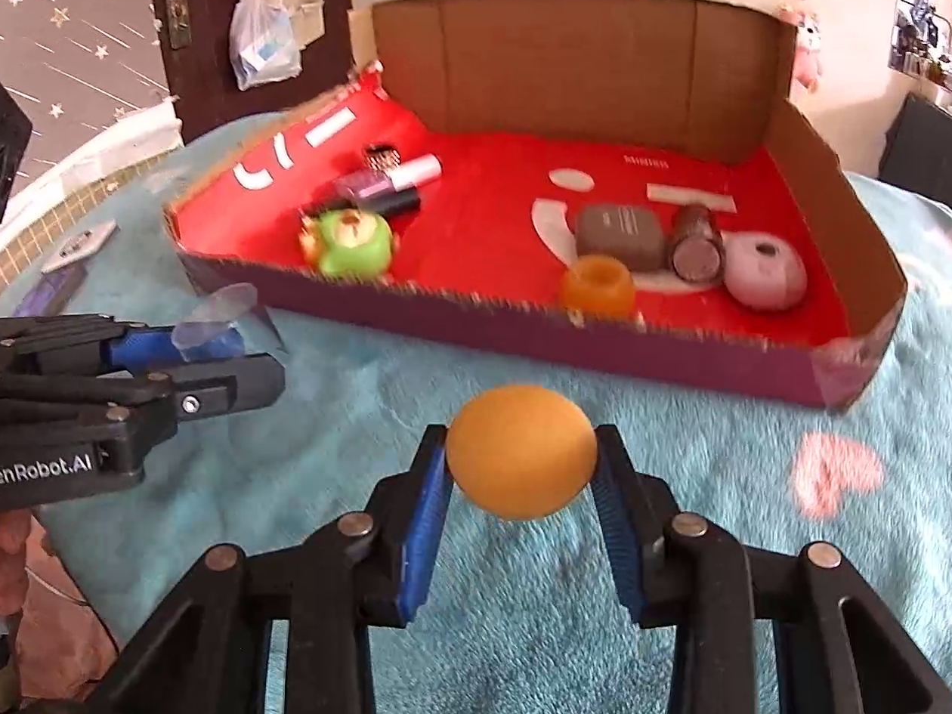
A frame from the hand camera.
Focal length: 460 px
Query: How wide do my fingers need to spread to hold the orange egg-shaped ball at (520, 445) (metres)? Leave out the unit.
Result: 0.04
Query: When you look at this picture and think about how far things are from the camera, which would you say is nearer, the cardboard tray at (613, 66) or the orange egg-shaped ball at (520, 445)?
Result: orange egg-shaped ball
Query: how far is the orange egg-shaped ball at (520, 445) from the cardboard tray at (613, 66) in real life
In metres, please. Leave out the unit.
Result: 0.33
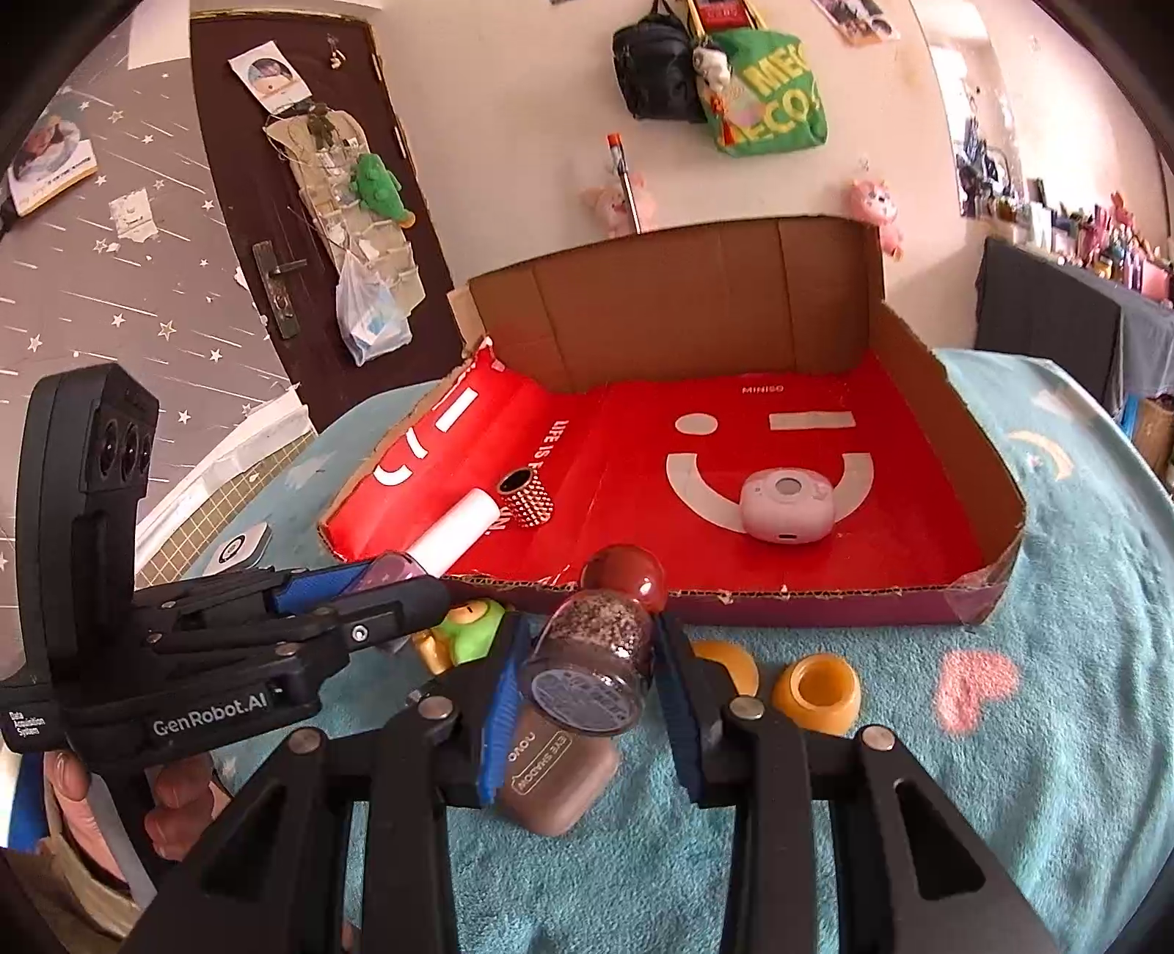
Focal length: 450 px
Query: How wide do my fingers need to spread to hold the glitter jar at (588, 667) (metres)? Leave out the unit.
Result: 0.03
